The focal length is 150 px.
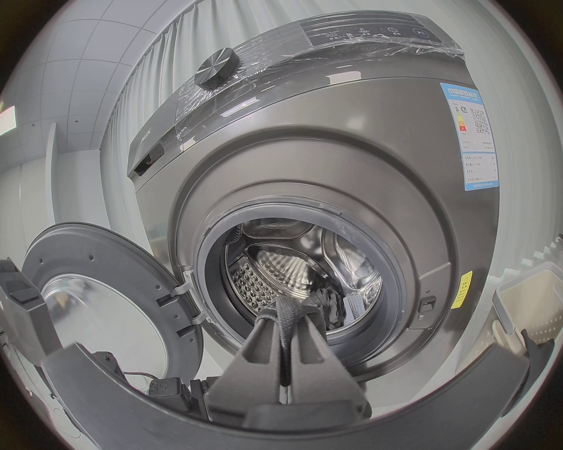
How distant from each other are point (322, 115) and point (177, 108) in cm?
19.9

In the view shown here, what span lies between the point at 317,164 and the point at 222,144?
10.8 centimetres

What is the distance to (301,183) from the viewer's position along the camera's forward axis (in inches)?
5.90

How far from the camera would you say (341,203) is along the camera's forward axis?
0.462ft

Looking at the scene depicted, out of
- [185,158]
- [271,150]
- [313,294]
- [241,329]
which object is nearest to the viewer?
[271,150]

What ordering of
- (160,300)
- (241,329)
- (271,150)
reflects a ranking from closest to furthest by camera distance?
1. (271,150)
2. (160,300)
3. (241,329)

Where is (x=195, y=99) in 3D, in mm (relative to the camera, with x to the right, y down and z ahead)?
(-107, -156, 141)

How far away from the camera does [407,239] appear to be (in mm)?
127

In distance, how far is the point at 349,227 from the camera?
139 mm

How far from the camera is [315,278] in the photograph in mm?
503

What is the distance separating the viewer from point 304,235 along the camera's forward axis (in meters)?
0.461

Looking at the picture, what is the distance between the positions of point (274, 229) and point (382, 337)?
40.4 cm

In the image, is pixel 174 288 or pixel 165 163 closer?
pixel 165 163

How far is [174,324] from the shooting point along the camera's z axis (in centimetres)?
21.7

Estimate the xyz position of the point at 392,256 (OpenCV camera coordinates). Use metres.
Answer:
(0.111, 0.033, 0.132)

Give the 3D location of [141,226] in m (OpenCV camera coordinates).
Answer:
(-0.320, 0.004, 0.272)

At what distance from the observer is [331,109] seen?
111mm

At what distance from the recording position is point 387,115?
0.098 meters

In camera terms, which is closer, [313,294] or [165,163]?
[165,163]

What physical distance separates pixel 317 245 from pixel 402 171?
361mm

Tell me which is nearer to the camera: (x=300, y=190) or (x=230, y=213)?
(x=300, y=190)

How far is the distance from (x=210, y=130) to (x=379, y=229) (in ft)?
0.702

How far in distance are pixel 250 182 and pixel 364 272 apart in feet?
1.492
